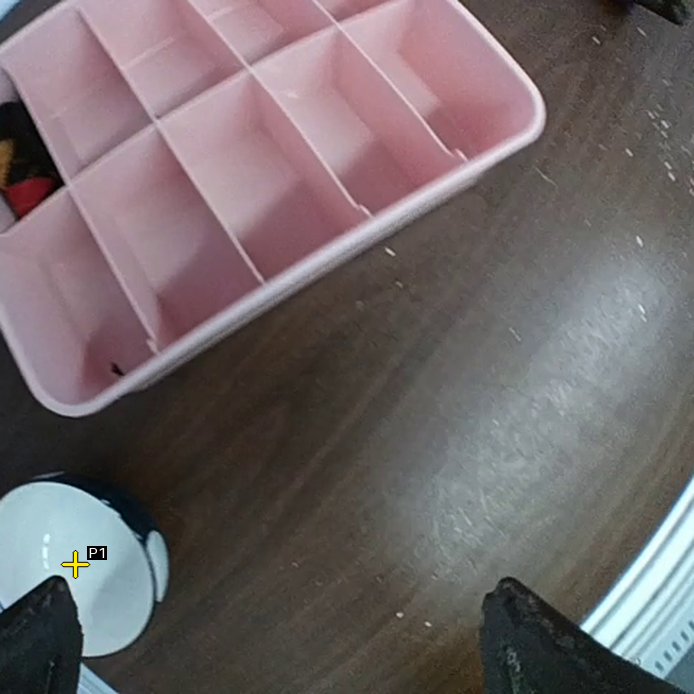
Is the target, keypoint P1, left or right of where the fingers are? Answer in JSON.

{"value": "left"}

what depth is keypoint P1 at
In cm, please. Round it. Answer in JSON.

{"value_cm": 25}

